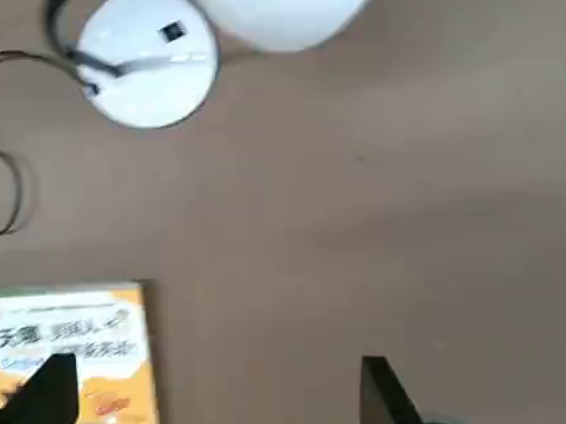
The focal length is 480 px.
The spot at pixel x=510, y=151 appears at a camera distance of 53 centimeters.
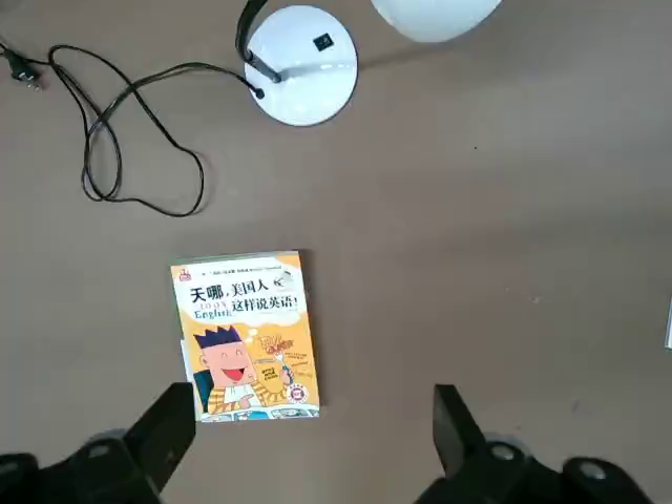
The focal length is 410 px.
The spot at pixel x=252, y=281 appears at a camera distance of 55 centimeters.
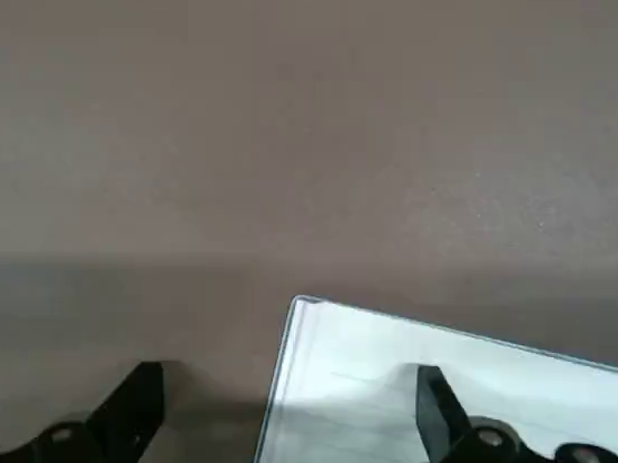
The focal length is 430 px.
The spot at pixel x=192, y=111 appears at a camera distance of 15 centimeters.
